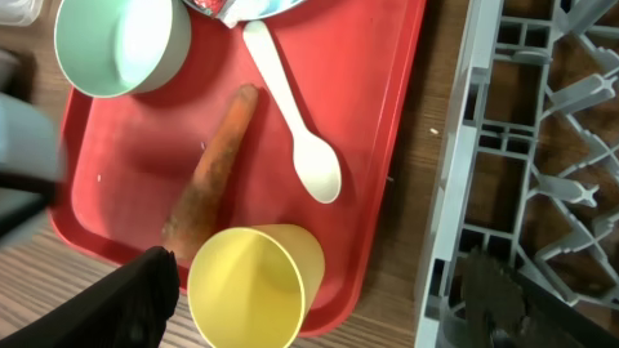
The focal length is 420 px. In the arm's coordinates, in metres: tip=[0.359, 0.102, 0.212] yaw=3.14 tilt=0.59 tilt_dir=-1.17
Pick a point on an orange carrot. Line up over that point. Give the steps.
Orange carrot: at (190, 221)
Going straight down, the gripper lands at: (395, 195)
Error right in the image ≈ -0.151 m
Error up in the image ≈ -0.020 m
Image right, in the arm's axes = (cos(yaw), sin(yaw)) = (cos(3.14), sin(3.14)) = (-1.000, 0.002)
Image up, in the arm's axes = (-sin(yaw), cos(yaw)) = (-0.002, -1.000)
Move = error right × image right + error up × image up = -0.151 × (-1.000, 0.002) + (-0.020) × (-0.002, -1.000) = (0.151, 0.020) m
Target = tip + move = (0.359, 0.102) + (0.151, 0.020) = (0.510, 0.122) m
Distance to move = √(0.151² + 0.020²) = 0.152 m
Already lined up (within 0.02 m)? 0.152 ≥ 0.02, so no
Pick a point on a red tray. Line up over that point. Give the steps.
Red tray: at (344, 36)
Going straight down, the gripper lands at: (395, 195)
Error right in the image ≈ -0.037 m
Error up in the image ≈ 0.122 m
Image right, in the arm's axes = (cos(yaw), sin(yaw)) = (cos(3.14), sin(3.14)) = (-1.000, 0.002)
Image up, in the arm's axes = (-sin(yaw), cos(yaw)) = (-0.002, -1.000)
Move = error right × image right + error up × image up = -0.037 × (-1.000, 0.002) + 0.122 × (-0.002, -1.000) = (0.037, -0.122) m
Target = tip + move = (0.359, 0.102) + (0.037, -0.122) = (0.396, -0.020) m
Distance to move = √(0.037² + (-0.122)²) = 0.127 m
Already lined up (within 0.02 m)? 0.127 ≥ 0.02, so no
